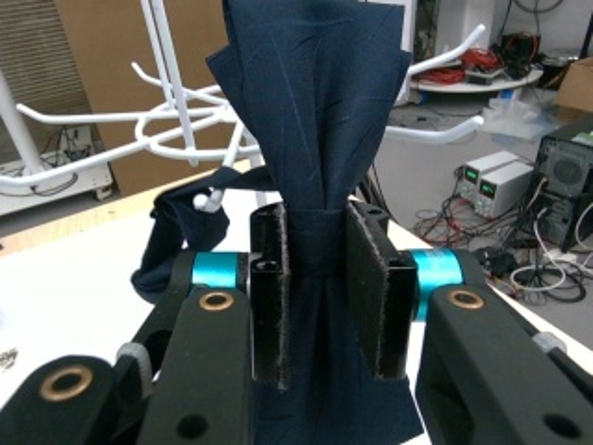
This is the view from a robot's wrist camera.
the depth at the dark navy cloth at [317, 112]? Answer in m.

Approx. 0.099 meters

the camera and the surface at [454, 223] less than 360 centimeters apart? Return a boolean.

True

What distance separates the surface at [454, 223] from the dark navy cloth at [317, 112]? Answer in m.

Approx. 1.613 meters

